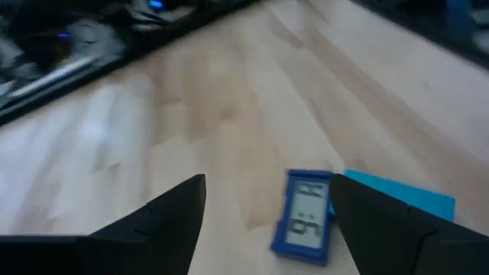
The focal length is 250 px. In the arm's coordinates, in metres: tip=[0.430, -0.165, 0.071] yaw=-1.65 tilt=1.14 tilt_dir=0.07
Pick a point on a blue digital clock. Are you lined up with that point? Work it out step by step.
Blue digital clock: at (299, 244)
Spot straight below the gripper: (297, 243)
Offset right in the picture ≈ 0.001 m
Offset up in the picture ≈ -0.001 m
Picture right, in the arm's axes = (cos(yaw), sin(yaw)) = (cos(-1.65), sin(-1.65)) = (-0.079, -0.997)
Picture up, in the arm's axes = (-sin(yaw), cos(yaw)) = (0.997, -0.079)
Move = offset right · picture right + offset up · picture up = 0.001 · (-0.079, -0.997) + (-0.001) · (0.997, -0.079) = (-0.001, -0.001) m
Goal = tip + move = (0.430, -0.165) + (-0.001, -0.001) = (0.429, -0.166) m
Length of the move = √((-0.001)² + (-0.001)²) = 0.001 m
Lined up (within 0.02 m)? 0.001 < 0.02, so yes
